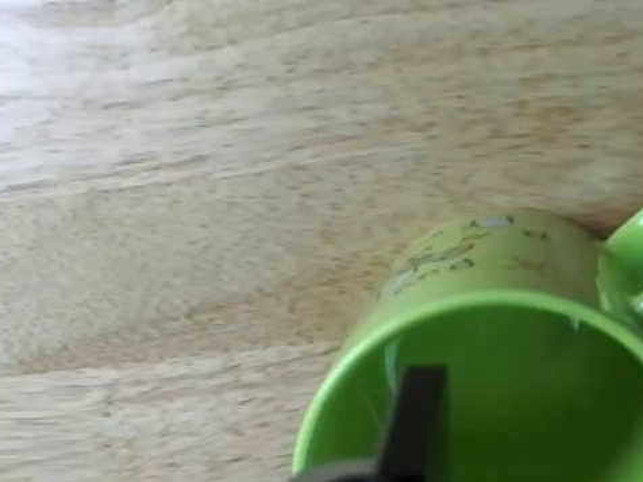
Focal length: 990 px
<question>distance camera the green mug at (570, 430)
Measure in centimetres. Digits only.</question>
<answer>28.3</answer>
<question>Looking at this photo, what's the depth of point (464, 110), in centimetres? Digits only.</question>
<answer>27.3</answer>
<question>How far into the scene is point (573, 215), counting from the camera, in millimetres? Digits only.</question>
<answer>274</answer>
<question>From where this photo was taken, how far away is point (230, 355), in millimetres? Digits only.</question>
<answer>303</answer>
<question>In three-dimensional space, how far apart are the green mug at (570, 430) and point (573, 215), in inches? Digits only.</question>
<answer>2.5</answer>
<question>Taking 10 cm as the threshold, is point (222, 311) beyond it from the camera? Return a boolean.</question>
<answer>True</answer>
